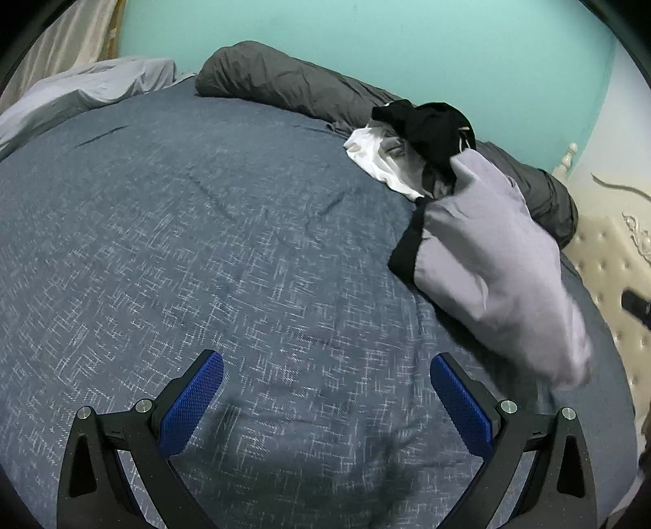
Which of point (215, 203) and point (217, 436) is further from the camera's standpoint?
point (215, 203)

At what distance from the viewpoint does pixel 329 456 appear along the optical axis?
143mm

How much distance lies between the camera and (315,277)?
24.9 cm

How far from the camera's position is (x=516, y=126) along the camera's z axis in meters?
0.794

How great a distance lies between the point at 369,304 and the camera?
0.249m

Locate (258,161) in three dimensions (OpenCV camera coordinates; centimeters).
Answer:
(-11.5, -20.0, 38.6)

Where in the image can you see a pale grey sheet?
[90, 85]

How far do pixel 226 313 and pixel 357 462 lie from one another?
0.509ft

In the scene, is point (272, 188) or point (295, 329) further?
point (272, 188)

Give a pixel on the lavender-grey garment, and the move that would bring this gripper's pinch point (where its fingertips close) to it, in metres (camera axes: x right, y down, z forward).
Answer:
(489, 261), offset (0.174, -0.052, 0.095)

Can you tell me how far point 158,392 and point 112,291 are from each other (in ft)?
0.320

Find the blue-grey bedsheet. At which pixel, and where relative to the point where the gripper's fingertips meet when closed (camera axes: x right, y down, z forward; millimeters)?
(202, 243), offset (-121, -68, 95)

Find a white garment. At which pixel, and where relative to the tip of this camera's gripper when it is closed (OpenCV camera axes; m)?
[378,160], offset (0.123, -0.307, 0.401)

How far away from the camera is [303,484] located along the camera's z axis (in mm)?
122

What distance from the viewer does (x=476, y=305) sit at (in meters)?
0.235

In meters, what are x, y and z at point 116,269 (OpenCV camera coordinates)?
(-0.188, -0.007, 0.167)

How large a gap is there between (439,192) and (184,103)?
791mm

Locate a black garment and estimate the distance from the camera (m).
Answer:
(430, 126), 0.442 m

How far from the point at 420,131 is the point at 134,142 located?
58.4 cm

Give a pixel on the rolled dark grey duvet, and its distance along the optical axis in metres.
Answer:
[285, 85], 0.644 metres

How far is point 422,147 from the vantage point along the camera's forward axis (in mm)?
444

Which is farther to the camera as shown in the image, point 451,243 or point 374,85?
point 374,85

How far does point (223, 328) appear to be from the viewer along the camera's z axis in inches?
7.19
